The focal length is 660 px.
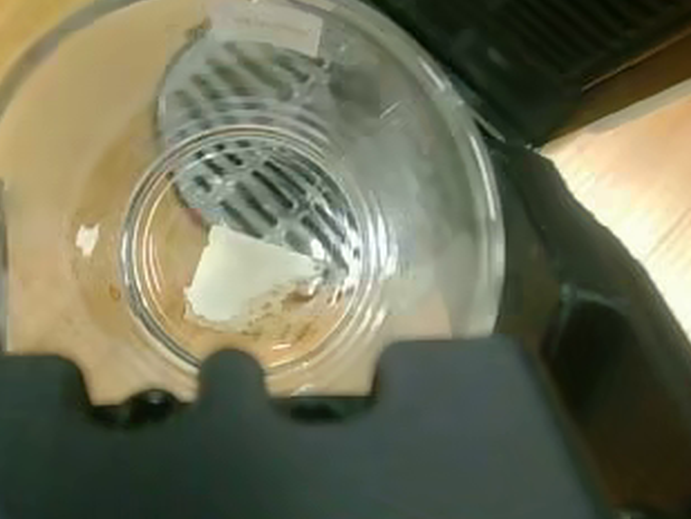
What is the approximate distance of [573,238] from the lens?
0.314 ft

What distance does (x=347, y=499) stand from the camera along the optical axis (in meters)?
0.049

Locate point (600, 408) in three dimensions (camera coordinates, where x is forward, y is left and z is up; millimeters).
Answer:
(91, -31, -18)

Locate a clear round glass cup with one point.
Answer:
(224, 180)

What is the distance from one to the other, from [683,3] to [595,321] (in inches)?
1.99

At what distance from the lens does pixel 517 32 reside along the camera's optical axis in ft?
0.470

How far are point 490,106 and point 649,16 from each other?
6.9 centimetres

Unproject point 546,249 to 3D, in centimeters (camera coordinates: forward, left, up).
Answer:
(9.4, -2.6, 0.2)

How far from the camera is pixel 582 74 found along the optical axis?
14.1cm

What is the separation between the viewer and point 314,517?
0.156 ft

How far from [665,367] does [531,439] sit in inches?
1.32

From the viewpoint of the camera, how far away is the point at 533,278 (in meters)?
0.097

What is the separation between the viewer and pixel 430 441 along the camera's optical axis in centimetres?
5.3

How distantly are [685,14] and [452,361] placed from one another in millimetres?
76

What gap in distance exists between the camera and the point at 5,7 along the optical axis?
0.620ft
